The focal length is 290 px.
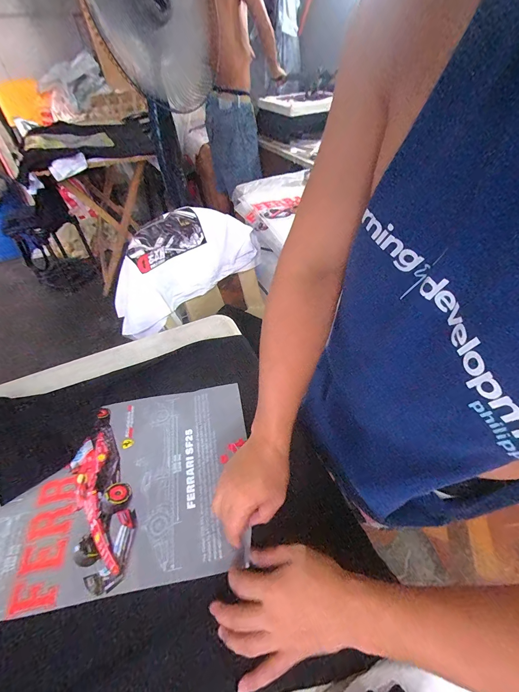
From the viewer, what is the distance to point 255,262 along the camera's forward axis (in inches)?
44.73

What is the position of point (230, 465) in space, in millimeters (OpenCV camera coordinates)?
(-39, 161, 397)

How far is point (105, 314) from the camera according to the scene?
2144 mm

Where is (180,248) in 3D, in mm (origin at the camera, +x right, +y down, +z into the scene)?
(-263, -323, 977)

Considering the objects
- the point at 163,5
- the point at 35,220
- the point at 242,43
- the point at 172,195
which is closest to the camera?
the point at 163,5

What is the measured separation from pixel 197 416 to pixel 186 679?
0.32m

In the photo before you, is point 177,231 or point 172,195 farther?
point 172,195

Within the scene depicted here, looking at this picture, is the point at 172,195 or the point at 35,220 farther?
the point at 172,195

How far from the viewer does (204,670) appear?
317 mm

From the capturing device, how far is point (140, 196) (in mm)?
2206

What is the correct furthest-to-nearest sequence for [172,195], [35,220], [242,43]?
[172,195] → [35,220] → [242,43]

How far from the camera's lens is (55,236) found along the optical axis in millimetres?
2263

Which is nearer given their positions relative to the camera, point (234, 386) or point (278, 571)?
point (278, 571)

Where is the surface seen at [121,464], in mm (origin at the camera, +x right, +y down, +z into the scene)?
(-222, 190, 474)

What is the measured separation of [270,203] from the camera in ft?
3.81

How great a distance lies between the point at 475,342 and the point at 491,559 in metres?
1.29

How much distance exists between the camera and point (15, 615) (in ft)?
1.17

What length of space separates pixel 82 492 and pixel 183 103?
115.5 centimetres

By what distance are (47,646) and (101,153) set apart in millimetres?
1938

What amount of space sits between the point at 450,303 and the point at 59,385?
647 millimetres

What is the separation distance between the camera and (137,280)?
0.90m

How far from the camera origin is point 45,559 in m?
0.39

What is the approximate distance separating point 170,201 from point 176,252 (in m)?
1.93
